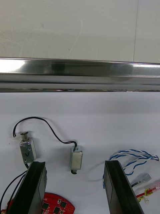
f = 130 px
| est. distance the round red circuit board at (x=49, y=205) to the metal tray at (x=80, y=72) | 14.3 centimeters |
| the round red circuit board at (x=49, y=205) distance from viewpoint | 13.9 centimeters |
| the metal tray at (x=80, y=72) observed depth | 9.8 centimeters |
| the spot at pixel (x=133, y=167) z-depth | 15.1 centimeters |
